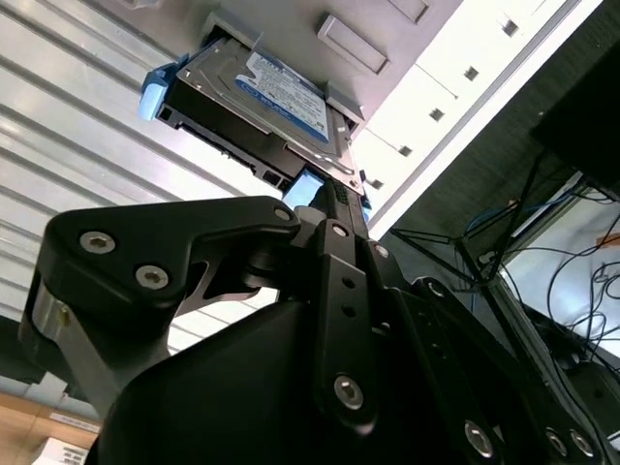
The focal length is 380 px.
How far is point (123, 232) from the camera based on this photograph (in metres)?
0.079

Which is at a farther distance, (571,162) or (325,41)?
(571,162)

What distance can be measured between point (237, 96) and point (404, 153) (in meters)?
0.203

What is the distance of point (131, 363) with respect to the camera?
0.225 feet

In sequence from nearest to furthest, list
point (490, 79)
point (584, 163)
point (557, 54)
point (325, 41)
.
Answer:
point (325, 41)
point (490, 79)
point (584, 163)
point (557, 54)

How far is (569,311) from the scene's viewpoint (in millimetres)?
1422

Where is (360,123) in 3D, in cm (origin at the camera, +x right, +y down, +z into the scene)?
(3.8, -7.8, 28.0)

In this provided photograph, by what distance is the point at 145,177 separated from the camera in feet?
1.156

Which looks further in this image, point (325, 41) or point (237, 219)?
point (325, 41)

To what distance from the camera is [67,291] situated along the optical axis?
0.071 m

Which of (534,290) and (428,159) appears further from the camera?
(534,290)

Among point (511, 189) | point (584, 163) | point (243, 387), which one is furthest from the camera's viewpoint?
point (511, 189)

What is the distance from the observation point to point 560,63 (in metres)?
1.060

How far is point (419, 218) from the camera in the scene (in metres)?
1.340

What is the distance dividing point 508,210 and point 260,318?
1400 millimetres

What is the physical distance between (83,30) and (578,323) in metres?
1.742

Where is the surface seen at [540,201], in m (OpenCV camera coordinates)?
(0.766, -0.097, 1.259)

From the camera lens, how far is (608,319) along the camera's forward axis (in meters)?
1.442

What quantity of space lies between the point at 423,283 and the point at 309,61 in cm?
22.8

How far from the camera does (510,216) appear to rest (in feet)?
4.255

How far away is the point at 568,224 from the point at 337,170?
51.19 inches

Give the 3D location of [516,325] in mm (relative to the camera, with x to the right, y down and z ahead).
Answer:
(554, 255, 1014)

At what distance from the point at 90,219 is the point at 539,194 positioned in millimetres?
1433
